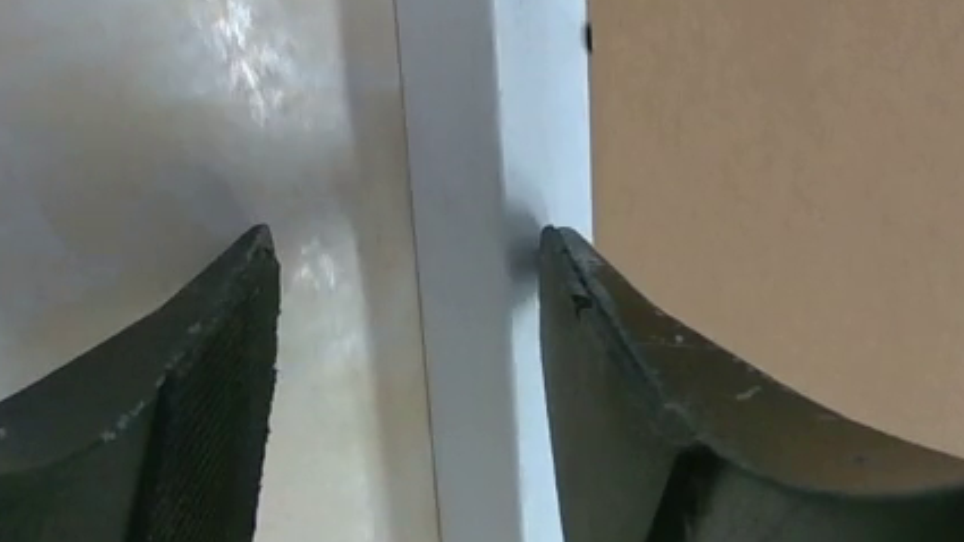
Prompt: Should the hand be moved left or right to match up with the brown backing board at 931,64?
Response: Right, judging by the image.

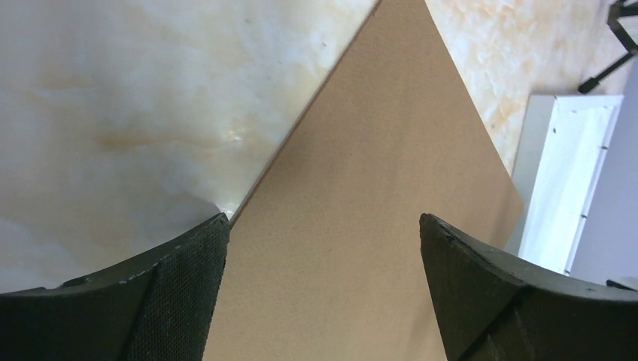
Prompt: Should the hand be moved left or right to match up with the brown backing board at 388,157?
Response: Right, judging by the image.

